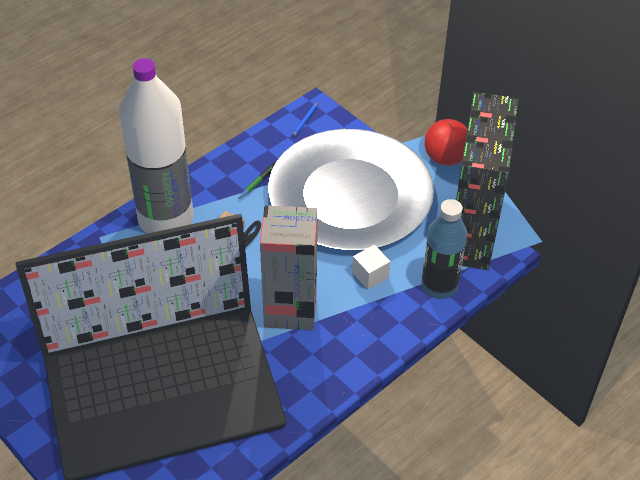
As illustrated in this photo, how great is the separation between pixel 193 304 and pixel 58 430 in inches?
9.97

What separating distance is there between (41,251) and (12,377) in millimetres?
1377

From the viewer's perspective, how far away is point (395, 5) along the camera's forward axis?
139.80 inches

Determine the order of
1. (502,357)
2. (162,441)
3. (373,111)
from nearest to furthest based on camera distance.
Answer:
(162,441)
(502,357)
(373,111)

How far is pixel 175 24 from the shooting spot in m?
3.476

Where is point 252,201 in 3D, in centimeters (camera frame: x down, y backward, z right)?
(-6.2, -175.3, -10.8)

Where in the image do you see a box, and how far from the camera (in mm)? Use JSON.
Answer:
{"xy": [289, 266], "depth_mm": 1481}

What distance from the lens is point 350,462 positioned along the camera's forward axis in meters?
2.479

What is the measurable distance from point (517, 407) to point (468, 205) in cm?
113.2

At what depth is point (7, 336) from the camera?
1579 millimetres

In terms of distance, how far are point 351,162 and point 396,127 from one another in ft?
4.601

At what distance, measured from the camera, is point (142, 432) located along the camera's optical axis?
1465 millimetres

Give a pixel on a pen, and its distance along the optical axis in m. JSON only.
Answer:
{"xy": [257, 180], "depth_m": 1.771}

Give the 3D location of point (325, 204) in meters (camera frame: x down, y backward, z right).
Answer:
(-0.057, -1.745, 0.009)

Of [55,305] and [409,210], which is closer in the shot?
[55,305]

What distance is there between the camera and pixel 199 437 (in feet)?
4.795

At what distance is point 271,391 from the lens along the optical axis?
150.9cm

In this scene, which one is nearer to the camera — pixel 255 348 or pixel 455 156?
pixel 255 348

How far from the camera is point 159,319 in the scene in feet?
5.108
